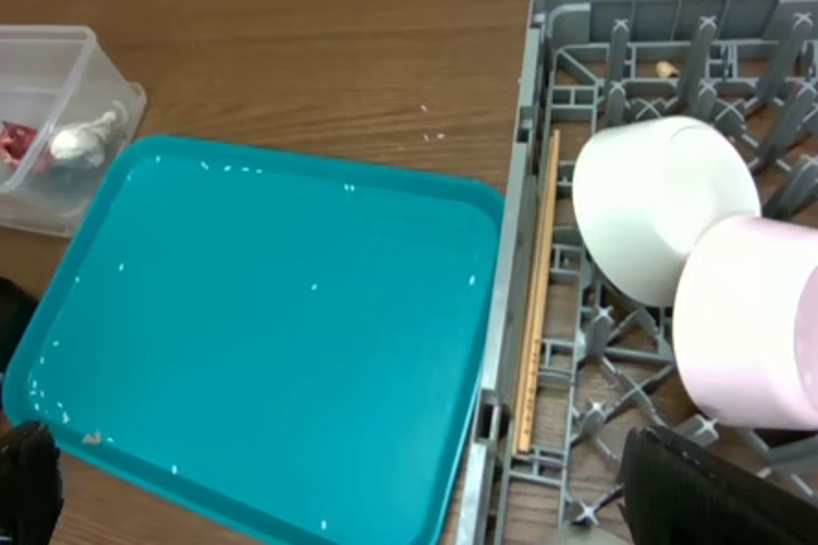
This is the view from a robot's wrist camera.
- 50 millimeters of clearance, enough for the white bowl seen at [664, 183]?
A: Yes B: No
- B
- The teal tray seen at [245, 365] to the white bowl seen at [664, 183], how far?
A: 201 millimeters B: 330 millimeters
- B
